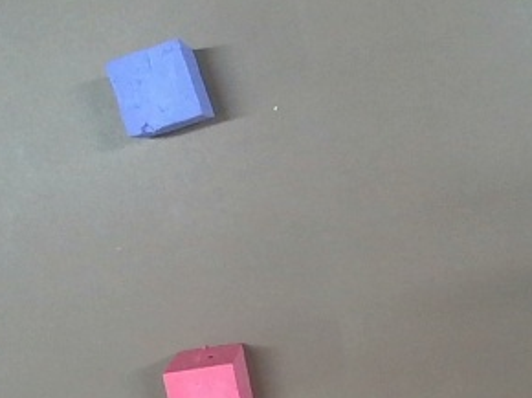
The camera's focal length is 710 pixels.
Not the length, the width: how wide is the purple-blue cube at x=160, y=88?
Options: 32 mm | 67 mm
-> 67 mm
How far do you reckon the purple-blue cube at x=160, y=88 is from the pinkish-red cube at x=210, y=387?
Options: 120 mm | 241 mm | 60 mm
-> 241 mm
